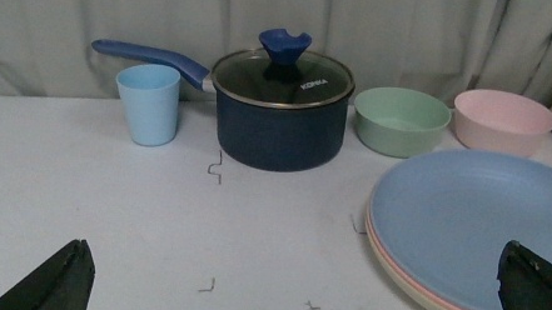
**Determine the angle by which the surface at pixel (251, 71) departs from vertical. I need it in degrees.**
roughly 85°

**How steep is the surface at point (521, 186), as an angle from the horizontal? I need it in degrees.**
roughly 39°

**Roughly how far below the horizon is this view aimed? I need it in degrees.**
roughly 33°

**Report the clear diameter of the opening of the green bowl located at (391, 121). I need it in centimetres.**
roughly 11.0 centimeters

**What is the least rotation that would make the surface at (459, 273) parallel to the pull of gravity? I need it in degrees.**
roughly 89°

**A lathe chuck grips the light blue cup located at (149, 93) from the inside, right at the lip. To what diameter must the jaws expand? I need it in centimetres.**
roughly 6.9 centimeters

